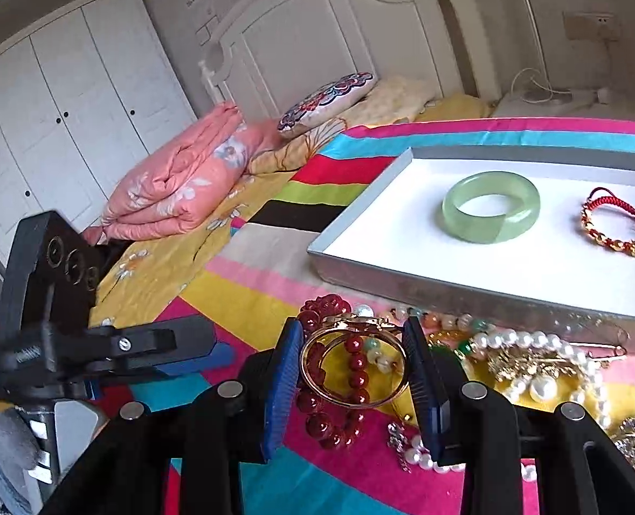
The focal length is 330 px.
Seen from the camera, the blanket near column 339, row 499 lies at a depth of 5 inches.
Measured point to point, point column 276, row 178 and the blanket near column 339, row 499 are 39 inches apart.
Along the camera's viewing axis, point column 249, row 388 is 3 inches out.
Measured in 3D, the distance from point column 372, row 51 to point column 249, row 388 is 49 inches.
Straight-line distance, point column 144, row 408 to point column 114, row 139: 89 inches.
